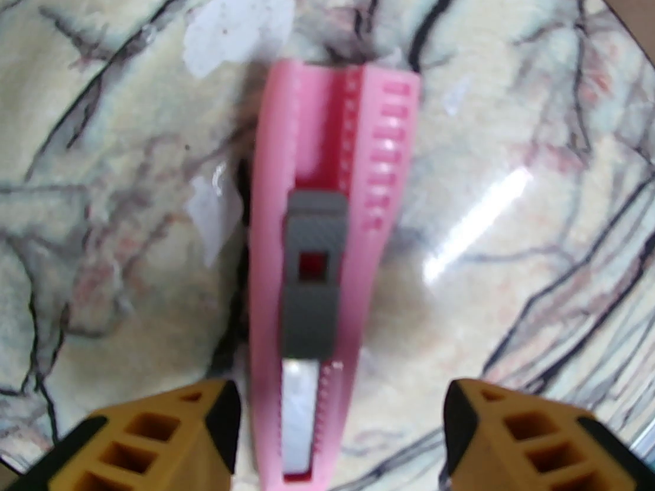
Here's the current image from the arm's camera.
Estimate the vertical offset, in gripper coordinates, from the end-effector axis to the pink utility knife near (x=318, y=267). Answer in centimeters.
Up: 3.0 centimeters
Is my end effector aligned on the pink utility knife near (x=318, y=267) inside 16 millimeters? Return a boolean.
False
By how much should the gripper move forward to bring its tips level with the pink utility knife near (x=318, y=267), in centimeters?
1.0 centimeters
